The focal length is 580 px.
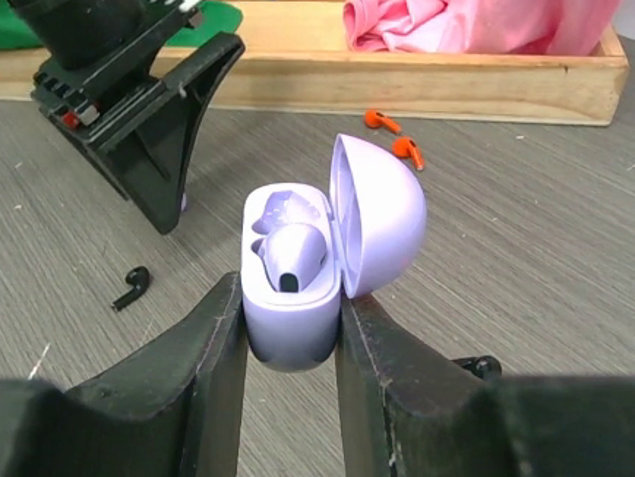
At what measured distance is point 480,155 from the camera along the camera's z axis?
17.18 inches

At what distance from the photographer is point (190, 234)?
39.0 cm

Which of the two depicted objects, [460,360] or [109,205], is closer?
[460,360]

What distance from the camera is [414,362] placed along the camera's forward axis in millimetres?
89

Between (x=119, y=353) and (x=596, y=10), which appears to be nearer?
(x=119, y=353)

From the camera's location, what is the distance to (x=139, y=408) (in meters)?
0.065

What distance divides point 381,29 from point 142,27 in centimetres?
29.5

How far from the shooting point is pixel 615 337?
1.043 feet

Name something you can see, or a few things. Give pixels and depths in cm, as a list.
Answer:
- wooden tray (498, 88): 44.5 cm
- docked earbud (293, 256): 11.4 cm
- lilac case (296, 286): 11.3 cm

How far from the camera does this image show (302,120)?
483 millimetres

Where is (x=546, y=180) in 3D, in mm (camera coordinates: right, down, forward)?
(163, -42, 413)

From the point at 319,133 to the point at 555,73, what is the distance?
0.604ft

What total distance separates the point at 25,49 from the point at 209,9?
0.207 meters

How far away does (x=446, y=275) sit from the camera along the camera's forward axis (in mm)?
354

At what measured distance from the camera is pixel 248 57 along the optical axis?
46.0 centimetres

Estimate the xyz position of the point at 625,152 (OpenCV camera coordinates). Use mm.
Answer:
(229, -64, 431)

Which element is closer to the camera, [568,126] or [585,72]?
[585,72]

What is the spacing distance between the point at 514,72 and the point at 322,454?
0.313m
